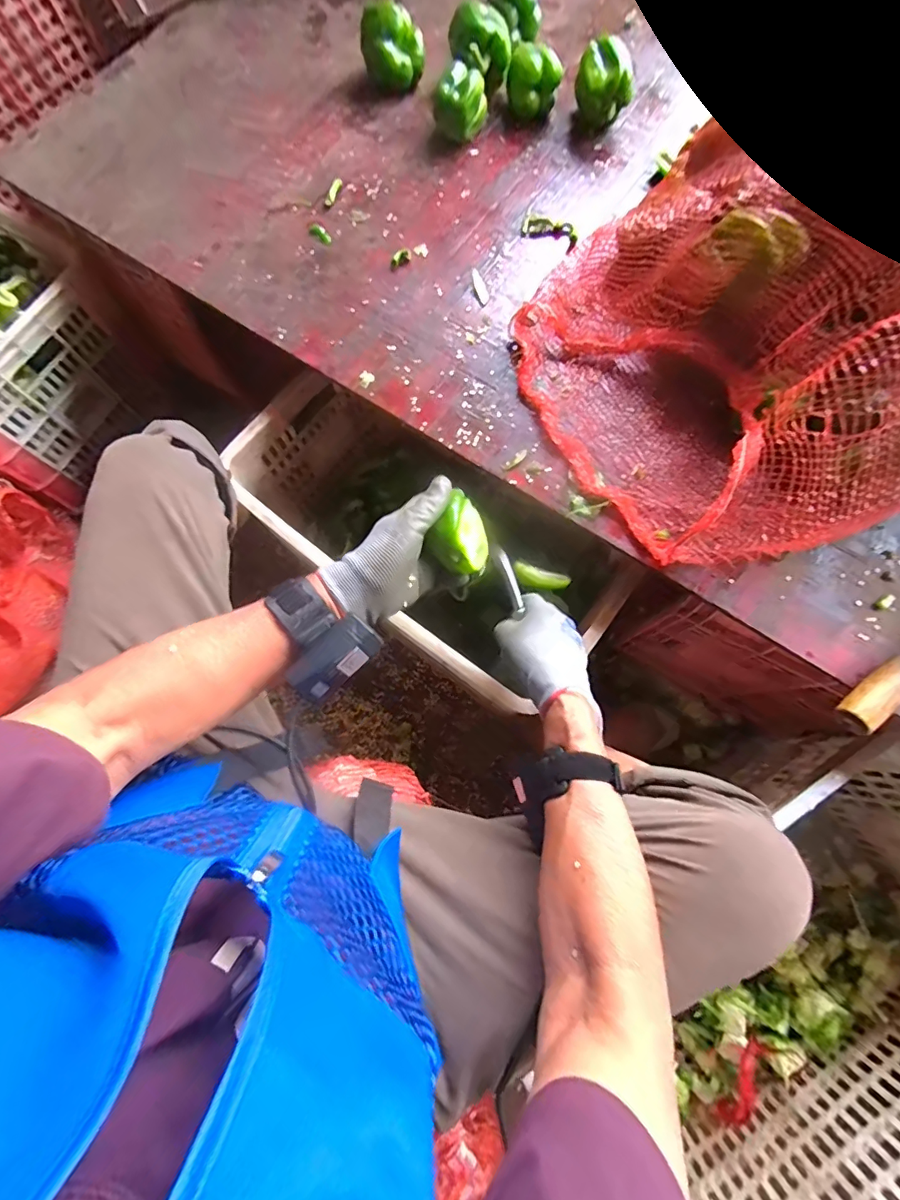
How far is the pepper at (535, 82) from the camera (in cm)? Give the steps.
Edges: (543, 42), (523, 123)
Actual span ~ 11.3 cm
Apparent span = sqrt((543 - 523)**2 + (123 - 42)**2) = 83 px
Focal length ~ 490 px
Distance = focal length * actual span / apparent span = 490 * 11.3 / 83 = 66.7 cm
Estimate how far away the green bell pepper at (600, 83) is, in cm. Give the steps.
Edges: (602, 33), (602, 131)
Actual span ~ 13.0 cm
Apparent span = 131 - 33 = 98 px
Distance = focal length * actual span / apparent span = 490 * 13.0 / 98 = 65.0 cm
